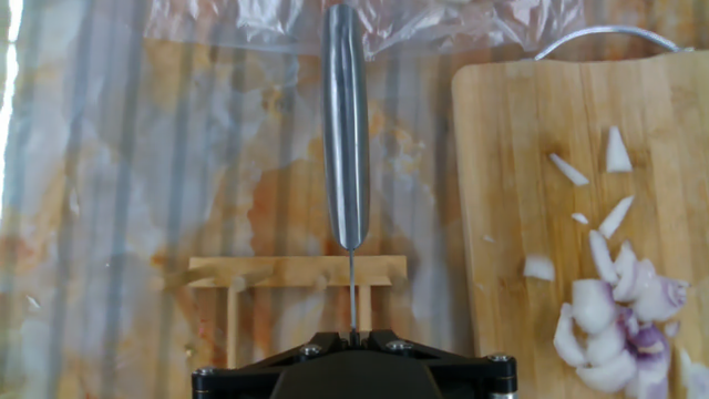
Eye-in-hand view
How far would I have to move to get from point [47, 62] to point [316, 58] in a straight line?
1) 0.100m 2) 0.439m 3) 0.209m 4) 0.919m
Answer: 3
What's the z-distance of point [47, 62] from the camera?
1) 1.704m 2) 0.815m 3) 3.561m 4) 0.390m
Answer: 4
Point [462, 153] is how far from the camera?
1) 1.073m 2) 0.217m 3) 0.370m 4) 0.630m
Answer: 3
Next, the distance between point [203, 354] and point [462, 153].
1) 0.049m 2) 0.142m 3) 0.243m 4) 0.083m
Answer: 3
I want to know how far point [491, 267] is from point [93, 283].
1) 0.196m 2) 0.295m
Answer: 2
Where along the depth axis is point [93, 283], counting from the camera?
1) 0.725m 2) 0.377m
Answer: 2
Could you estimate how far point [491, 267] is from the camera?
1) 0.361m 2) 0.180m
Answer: 1
